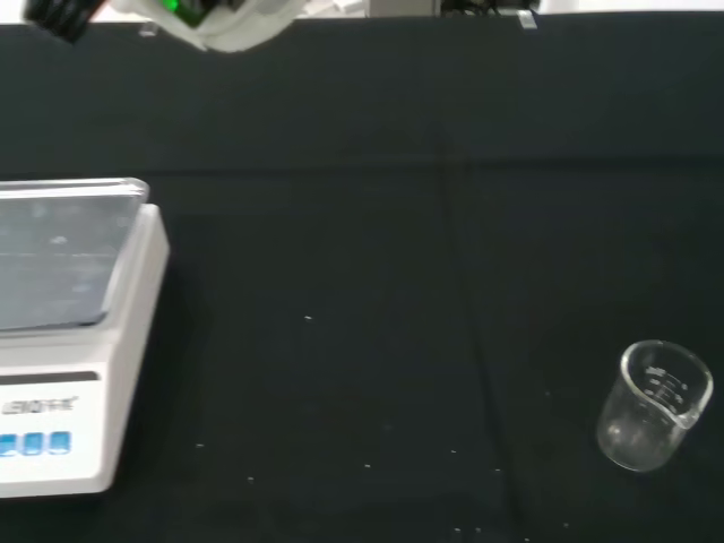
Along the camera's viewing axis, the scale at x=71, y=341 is 17.8 inches out.
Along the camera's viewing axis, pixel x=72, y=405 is 17.1 inches out.
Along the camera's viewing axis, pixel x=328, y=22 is 36.4 inches out.
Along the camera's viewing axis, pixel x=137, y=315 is 19.7 inches out.
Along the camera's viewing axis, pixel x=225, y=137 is 28.7 inches out.
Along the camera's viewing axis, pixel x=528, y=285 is 22.9 inches out.
